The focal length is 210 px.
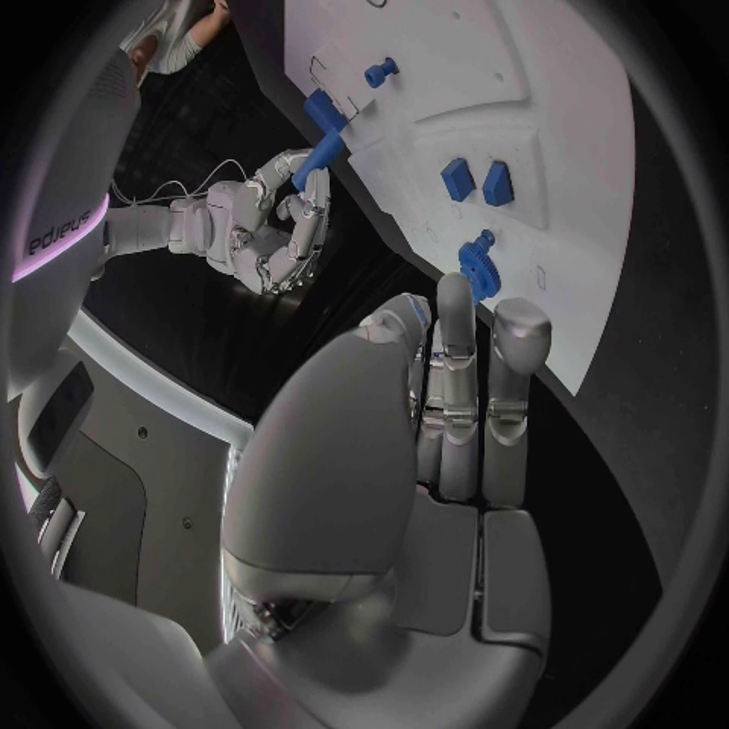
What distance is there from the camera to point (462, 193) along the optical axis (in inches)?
4.74

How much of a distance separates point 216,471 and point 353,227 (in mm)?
1222

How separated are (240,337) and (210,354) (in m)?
0.22

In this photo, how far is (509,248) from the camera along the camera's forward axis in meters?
0.14

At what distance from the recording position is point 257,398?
3.664 ft

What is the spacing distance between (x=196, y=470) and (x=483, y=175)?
4.631ft

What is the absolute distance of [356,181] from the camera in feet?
1.42

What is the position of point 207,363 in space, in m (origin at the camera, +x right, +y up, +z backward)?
(-0.850, 0.015, -0.909)

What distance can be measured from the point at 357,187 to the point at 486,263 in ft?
1.41

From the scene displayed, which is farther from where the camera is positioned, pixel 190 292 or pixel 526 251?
pixel 190 292

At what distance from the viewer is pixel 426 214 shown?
241 millimetres

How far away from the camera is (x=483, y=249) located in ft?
0.45

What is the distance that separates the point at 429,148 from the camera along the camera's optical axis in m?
0.13

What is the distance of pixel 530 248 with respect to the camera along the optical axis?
0.12 meters

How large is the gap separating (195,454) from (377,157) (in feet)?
4.43

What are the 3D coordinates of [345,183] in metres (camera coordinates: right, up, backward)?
(-0.063, 0.433, -0.514)

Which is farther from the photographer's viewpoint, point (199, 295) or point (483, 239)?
point (199, 295)

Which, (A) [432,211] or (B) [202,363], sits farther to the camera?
(B) [202,363]

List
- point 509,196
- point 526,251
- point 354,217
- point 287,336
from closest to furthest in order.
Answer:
point 509,196 < point 526,251 < point 354,217 < point 287,336

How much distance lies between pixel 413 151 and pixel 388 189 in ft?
0.39

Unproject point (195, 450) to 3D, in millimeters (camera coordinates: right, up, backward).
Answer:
(-980, -380, -902)

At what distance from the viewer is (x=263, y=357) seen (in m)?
0.94

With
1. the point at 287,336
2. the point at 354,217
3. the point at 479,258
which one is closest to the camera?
the point at 479,258
